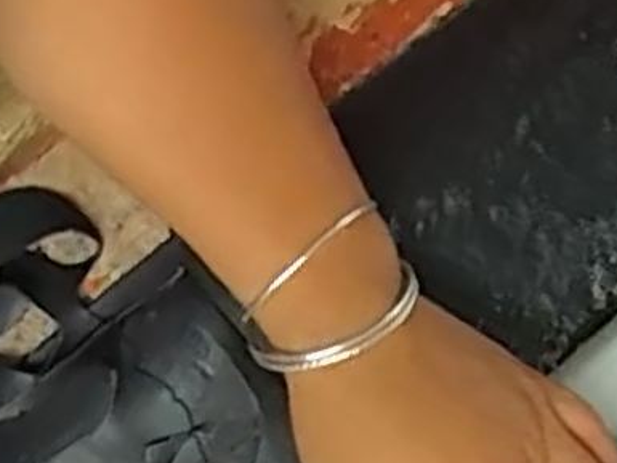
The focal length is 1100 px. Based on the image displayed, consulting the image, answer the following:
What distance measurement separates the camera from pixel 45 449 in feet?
1.417

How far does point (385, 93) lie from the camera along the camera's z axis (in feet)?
1.486

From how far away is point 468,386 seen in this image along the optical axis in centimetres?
38.6

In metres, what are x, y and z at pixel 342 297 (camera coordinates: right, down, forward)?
(0.011, 0.022, 0.380)

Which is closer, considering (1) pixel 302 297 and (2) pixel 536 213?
(1) pixel 302 297

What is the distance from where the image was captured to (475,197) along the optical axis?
462mm

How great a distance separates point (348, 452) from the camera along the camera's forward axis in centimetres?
38.4

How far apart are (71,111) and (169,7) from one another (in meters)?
0.051

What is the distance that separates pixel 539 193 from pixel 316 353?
0.139 meters

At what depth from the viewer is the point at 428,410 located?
0.380 m

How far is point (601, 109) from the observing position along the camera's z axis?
472 millimetres

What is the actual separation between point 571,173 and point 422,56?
3.14 inches

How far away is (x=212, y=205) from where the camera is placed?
364mm

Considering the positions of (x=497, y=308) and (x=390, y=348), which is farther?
(x=497, y=308)

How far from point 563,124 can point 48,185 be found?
21.5 cm

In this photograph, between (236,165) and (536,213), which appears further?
(536,213)

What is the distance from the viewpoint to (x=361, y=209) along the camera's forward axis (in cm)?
38.5

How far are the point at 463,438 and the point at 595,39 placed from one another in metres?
0.192

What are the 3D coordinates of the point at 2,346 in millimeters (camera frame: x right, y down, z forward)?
(-120, 45, 428)

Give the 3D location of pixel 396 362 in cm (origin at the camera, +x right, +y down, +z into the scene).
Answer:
(3.0, 4.5, 38.5)

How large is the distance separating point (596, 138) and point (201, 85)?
196 millimetres
